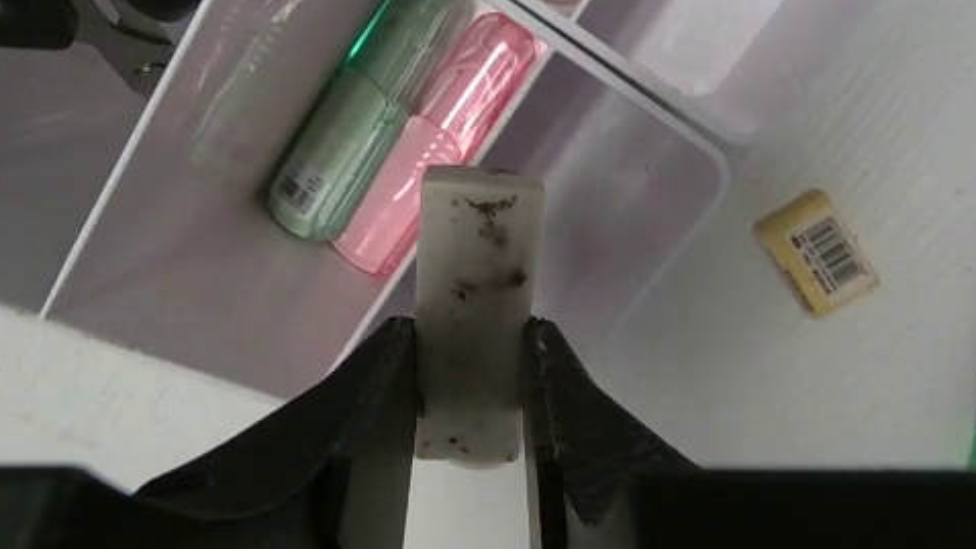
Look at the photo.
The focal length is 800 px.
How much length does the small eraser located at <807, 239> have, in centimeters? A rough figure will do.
3 cm

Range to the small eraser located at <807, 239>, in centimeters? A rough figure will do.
23 cm

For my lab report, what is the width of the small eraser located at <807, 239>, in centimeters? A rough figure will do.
2 cm

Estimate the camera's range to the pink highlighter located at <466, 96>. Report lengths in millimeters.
227 mm

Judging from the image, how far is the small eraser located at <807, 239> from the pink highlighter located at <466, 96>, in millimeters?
107 mm

